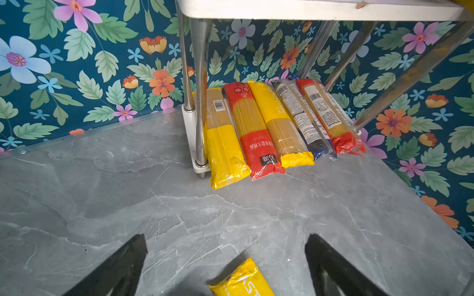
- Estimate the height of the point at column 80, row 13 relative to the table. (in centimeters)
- approx. 23.8 cm
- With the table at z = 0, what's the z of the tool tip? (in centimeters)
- approx. 29.2 cm
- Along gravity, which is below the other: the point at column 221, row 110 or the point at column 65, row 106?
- the point at column 65, row 106
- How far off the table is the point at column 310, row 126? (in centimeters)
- approx. 10.4 cm
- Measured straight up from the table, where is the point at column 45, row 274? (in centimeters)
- approx. 0.0 cm
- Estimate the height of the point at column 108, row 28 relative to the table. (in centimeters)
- approx. 21.3 cm
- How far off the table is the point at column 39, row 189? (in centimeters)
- approx. 0.0 cm
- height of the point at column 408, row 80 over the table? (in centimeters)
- approx. 23.1 cm
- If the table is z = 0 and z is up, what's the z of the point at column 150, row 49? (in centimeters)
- approx. 16.5 cm
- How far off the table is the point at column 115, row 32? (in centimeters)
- approx. 20.5 cm
